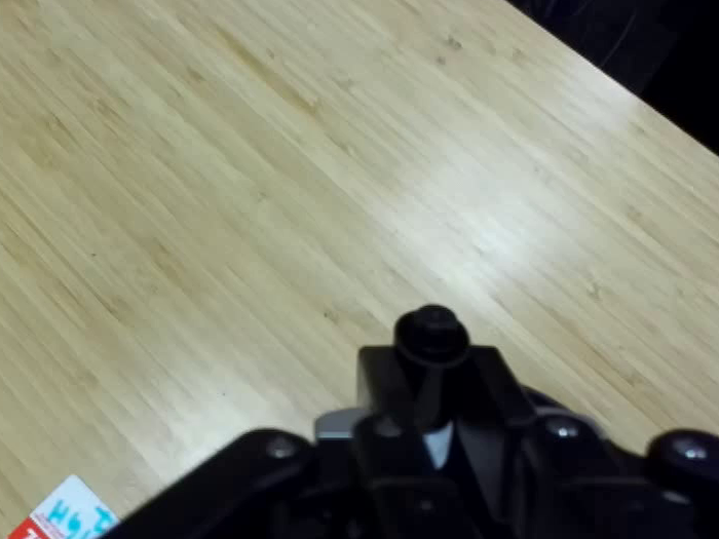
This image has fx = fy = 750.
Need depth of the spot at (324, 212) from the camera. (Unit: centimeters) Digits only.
36.9
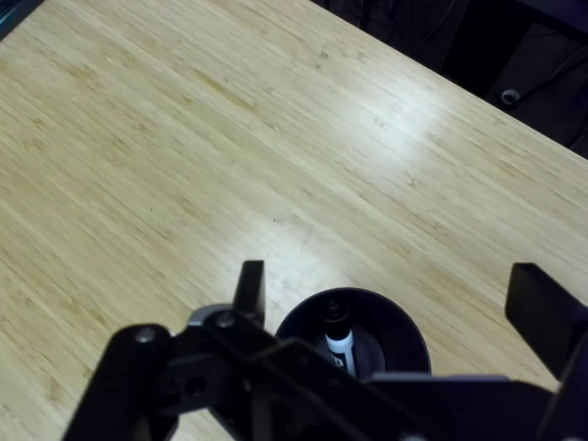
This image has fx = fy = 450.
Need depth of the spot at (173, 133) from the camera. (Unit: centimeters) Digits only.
43.0
